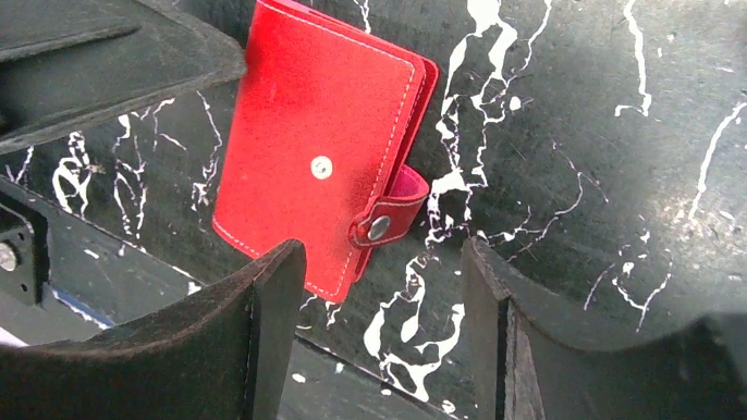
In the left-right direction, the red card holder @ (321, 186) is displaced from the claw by 2.4 cm to the left.
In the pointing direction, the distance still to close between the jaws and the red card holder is 3.8 cm.
